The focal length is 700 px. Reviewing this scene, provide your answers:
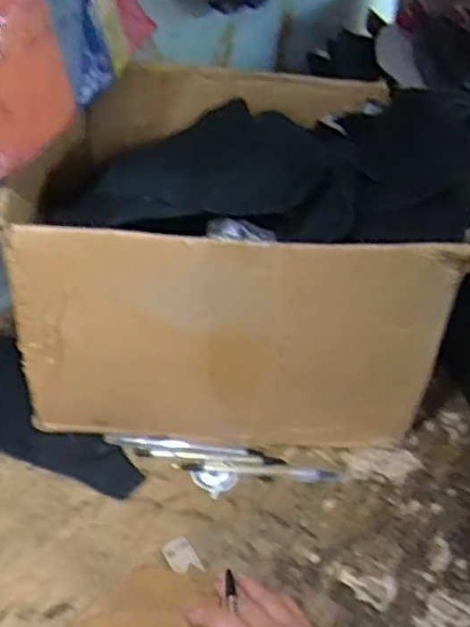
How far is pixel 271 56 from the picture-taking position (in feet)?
3.738

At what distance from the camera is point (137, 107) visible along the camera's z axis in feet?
2.501

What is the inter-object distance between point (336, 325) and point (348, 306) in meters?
0.022

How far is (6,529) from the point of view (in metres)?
0.571

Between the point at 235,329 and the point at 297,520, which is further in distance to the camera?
the point at 297,520

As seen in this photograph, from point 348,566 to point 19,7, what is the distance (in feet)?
1.609

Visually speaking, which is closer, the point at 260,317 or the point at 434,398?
the point at 260,317

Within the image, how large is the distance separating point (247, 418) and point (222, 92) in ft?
1.206

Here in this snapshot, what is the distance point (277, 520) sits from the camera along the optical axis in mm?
602

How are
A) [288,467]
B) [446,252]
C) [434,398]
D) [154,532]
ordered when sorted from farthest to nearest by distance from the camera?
[434,398]
[288,467]
[154,532]
[446,252]

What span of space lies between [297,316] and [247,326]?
0.039m

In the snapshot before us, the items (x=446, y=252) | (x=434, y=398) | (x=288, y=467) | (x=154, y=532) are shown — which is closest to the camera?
(x=446, y=252)

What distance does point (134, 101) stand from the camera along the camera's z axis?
2.488 feet

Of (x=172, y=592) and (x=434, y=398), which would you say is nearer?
(x=172, y=592)

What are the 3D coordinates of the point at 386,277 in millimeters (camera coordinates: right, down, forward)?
(109, -27, 521)

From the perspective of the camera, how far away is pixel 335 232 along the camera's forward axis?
577 mm

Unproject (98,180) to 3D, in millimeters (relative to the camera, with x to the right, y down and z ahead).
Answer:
(-129, -125, 648)

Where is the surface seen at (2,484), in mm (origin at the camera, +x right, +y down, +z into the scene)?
(-205, 150, 605)

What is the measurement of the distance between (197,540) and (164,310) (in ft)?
0.635

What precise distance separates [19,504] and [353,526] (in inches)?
11.12

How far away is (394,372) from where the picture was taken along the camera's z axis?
1.989 ft

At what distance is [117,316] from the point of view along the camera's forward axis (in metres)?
0.539

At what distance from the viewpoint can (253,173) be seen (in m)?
0.572
